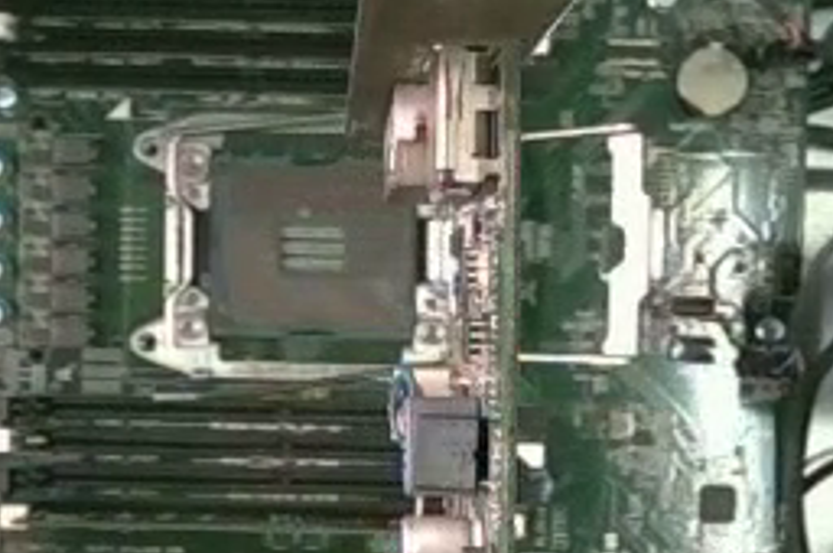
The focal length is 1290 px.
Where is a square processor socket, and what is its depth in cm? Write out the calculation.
Location: (310, 255)
Endpoints: (205, 243), (413, 256)
Apparent span = sqrt((413 - 205)^2 + (256 - 243)^2) = 208 px
Actual span ≈ 6.0 cm
Depth = focal length * actual span / apparent span = 1290 * 6.0 / 208 = 37.2 cm
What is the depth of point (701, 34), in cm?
36.9
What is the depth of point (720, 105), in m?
0.364
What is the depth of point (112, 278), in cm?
37.0
